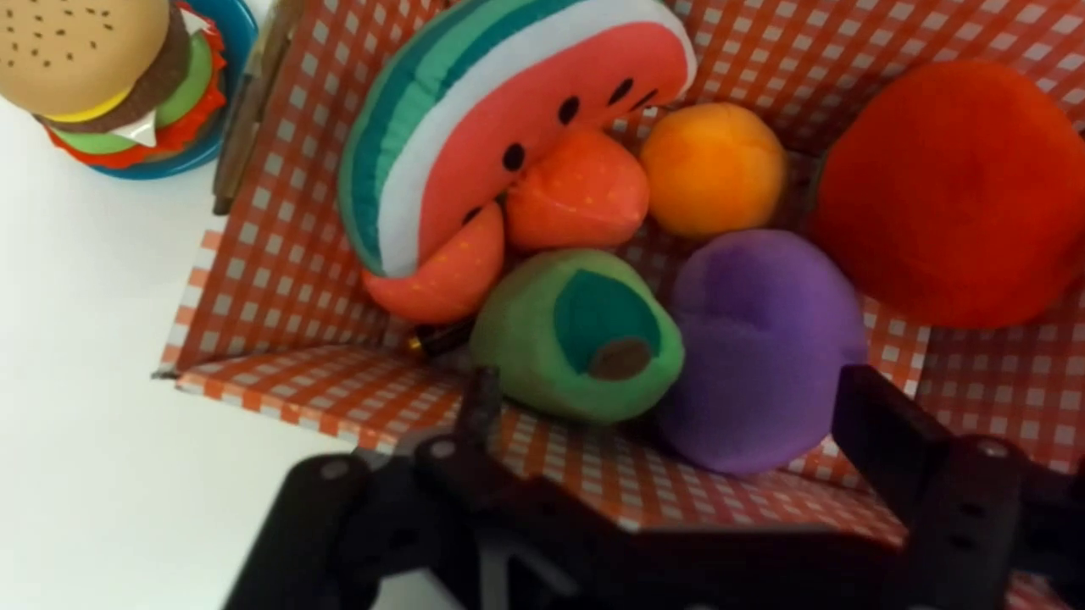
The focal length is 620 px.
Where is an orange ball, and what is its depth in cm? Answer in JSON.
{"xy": [712, 170], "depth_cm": 21.5}
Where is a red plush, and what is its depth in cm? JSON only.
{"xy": [949, 195], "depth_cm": 17.0}
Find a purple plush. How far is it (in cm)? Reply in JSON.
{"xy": [763, 365], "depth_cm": 18.3}
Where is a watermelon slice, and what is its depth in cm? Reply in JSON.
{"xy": [509, 127], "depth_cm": 16.7}
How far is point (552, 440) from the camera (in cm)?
18.4
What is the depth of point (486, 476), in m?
0.10
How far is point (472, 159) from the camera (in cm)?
16.6
